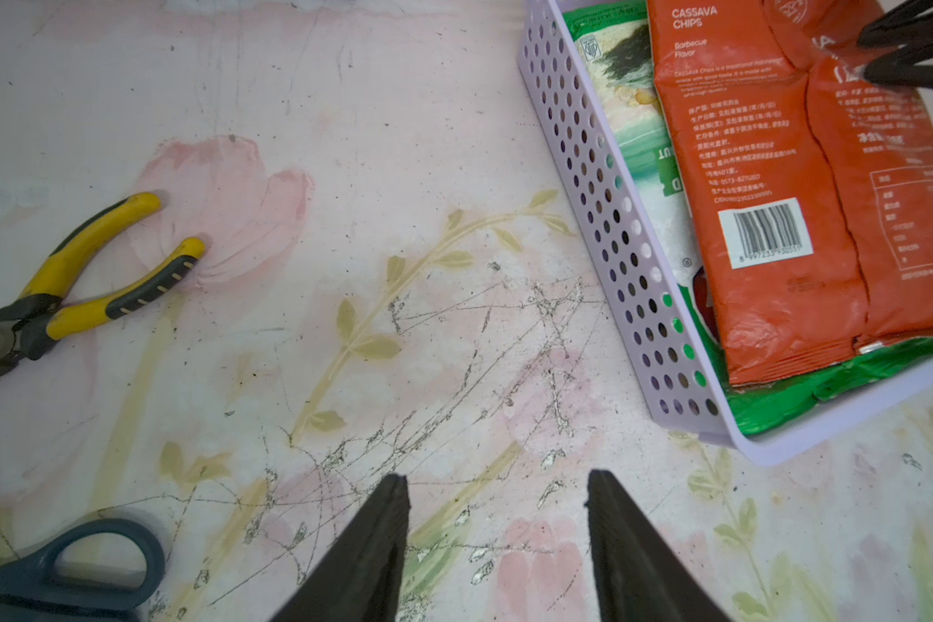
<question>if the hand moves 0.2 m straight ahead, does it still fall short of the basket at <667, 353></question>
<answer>No</answer>
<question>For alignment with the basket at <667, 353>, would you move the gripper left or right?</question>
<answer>Right</answer>
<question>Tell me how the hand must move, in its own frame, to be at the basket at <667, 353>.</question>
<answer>0.101 m right / 0.047 m down / 0.118 m forward</answer>
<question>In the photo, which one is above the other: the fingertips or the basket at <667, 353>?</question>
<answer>The basket at <667, 353></answer>
